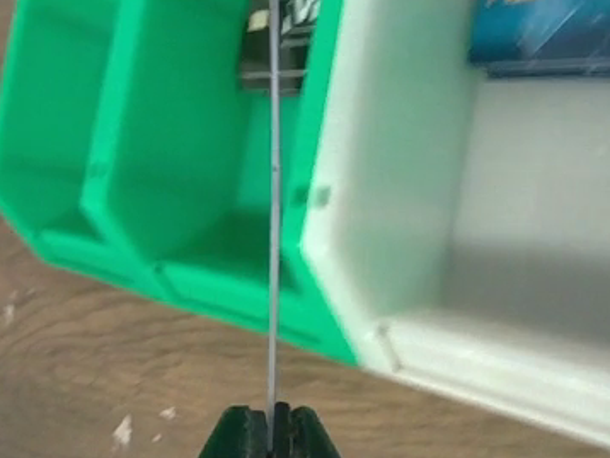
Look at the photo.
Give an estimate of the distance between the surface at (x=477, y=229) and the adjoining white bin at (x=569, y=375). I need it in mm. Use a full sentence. Taking depth into account, the surface at (x=477, y=229) and the adjoining white bin at (x=569, y=375) are 79 millimeters apart.
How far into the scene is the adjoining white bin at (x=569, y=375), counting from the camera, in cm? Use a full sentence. The camera sees the adjoining white bin at (x=569, y=375) at a depth of 18.8 centimeters.
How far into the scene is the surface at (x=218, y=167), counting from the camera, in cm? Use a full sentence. The range from the camera to the surface at (x=218, y=167) is 32.5 centimeters.
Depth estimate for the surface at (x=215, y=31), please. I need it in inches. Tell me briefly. The surface at (x=215, y=31) sits 12.3 inches from the camera.
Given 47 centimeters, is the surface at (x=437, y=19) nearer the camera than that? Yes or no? Yes.
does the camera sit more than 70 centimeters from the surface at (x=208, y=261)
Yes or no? No.
